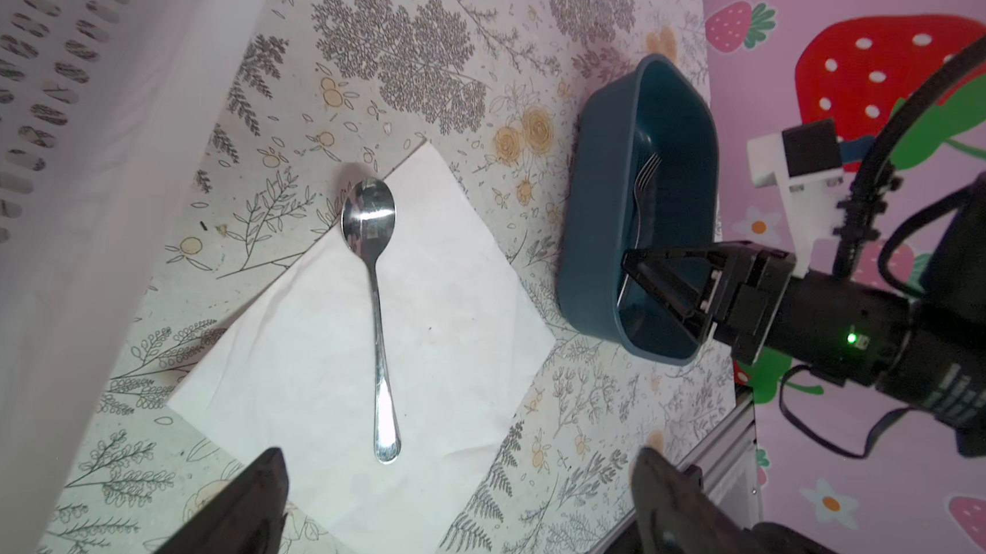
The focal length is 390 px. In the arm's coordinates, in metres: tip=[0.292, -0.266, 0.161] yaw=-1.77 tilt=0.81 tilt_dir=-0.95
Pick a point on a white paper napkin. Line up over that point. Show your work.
White paper napkin: pixel (295, 364)
Where the gripper would land: (298, 368)
Offset right in the image ≈ -0.002 m
Offset up in the image ≈ 0.003 m
Image right, in the arm's axes = (cos(yaw), sin(yaw)) = (cos(-1.77), sin(-1.77)) = (-0.198, -0.980)
Image up, in the arm's axes = (-sin(yaw), cos(yaw)) = (0.980, -0.198)
Move = offset right * image right + offset up * image up = -0.002 * (-0.198, -0.980) + 0.003 * (0.980, -0.198) = (0.003, 0.001) m
New position = tip + move = (0.292, -0.266) + (0.003, 0.001) = (0.295, -0.265) m
Distance to move = sqrt(0.003^2 + 0.001^2) = 0.003 m
Lined up already (within 0.02 m)? 0.003 < 0.02, so yes
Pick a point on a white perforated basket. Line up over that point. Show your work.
White perforated basket: pixel (44, 64)
Where the gripper would land: (298, 368)
Offset right in the image ≈ -0.105 m
Offset up in the image ≈ 0.128 m
Image right, in the arm's axes = (cos(yaw), sin(yaw)) = (cos(-1.77), sin(-1.77)) = (-0.198, -0.980)
Image up, in the arm's axes = (-sin(yaw), cos(yaw)) = (0.980, -0.198)
Move = offset right * image right + offset up * image up = -0.105 * (-0.198, -0.980) + 0.128 * (0.980, -0.198) = (0.146, 0.078) m
New position = tip + move = (0.292, -0.266) + (0.146, 0.078) = (0.438, -0.188) m
Distance to move = sqrt(0.146^2 + 0.078^2) = 0.166 m
Lined up already (within 0.02 m)? 0.166 >= 0.02, so no
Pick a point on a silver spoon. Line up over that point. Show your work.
Silver spoon: pixel (376, 303)
Where the gripper would land: (298, 368)
Offset right in the image ≈ 0.045 m
Offset up in the image ≈ 0.031 m
Image right, in the arm's axes = (cos(yaw), sin(yaw)) = (cos(-1.77), sin(-1.77)) = (-0.198, -0.980)
Image up, in the arm's axes = (-sin(yaw), cos(yaw)) = (0.980, -0.198)
Move = offset right * image right + offset up * image up = 0.045 * (-0.198, -0.980) + 0.031 * (0.980, -0.198) = (0.021, -0.050) m
New position = tip + move = (0.292, -0.266) + (0.021, -0.050) = (0.313, -0.316) m
Distance to move = sqrt(0.021^2 + (-0.050)^2) = 0.054 m
Lined up already (within 0.02 m)? 0.054 >= 0.02, so no
